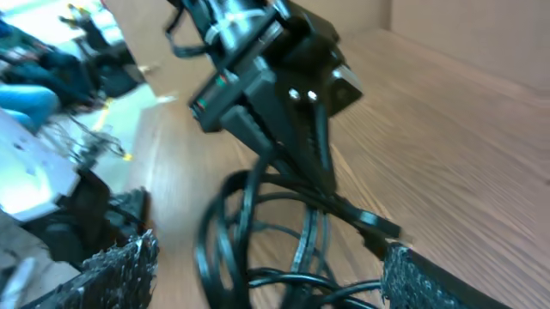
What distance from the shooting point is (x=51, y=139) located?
8.241 feet

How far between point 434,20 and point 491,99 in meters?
0.28

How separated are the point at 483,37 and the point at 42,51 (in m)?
3.96

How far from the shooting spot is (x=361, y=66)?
737 millimetres

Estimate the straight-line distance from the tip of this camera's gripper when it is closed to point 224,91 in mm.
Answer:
111

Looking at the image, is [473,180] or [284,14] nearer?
[284,14]

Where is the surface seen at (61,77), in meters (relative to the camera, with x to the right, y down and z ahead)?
(-2.393, -0.855, 3.126)

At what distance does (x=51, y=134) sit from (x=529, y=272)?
3328mm

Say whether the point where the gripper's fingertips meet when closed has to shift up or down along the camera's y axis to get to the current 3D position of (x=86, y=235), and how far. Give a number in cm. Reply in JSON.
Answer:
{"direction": "down", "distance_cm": 6.4}

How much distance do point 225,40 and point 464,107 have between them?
51.7 cm

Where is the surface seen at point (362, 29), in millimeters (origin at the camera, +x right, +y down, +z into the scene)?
(291, -402, 903)

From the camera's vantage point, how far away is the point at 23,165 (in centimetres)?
27.8

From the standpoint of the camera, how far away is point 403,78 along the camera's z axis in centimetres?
64.4

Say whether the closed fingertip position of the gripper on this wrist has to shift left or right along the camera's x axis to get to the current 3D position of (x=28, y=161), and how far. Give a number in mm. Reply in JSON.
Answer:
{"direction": "left", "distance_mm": 247}

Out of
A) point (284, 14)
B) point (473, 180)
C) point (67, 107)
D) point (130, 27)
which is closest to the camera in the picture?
point (284, 14)

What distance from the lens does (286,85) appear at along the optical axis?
0.523 feet

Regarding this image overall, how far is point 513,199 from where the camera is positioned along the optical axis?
0.36 metres

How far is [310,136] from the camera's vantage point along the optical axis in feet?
0.56

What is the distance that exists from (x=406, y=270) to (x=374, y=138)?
1.509 ft

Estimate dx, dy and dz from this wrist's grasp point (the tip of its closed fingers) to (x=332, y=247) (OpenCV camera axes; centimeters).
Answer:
(7.9, 9.1, 27.4)

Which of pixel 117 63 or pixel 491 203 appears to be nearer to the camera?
pixel 491 203

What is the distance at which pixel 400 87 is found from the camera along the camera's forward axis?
62.0 centimetres

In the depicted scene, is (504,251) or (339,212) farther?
(504,251)

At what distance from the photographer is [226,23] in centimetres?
17.7

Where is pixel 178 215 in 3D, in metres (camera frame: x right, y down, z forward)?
(-0.163, 0.107, 0.479)

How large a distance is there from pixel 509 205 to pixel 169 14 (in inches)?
31.88

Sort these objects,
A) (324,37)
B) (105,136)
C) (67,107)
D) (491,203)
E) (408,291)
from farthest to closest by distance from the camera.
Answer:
(67,107) > (105,136) > (491,203) > (324,37) > (408,291)
